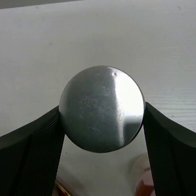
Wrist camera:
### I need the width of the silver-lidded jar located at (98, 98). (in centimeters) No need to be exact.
around 6 centimetres

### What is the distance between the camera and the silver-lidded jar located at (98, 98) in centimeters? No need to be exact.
around 12 centimetres

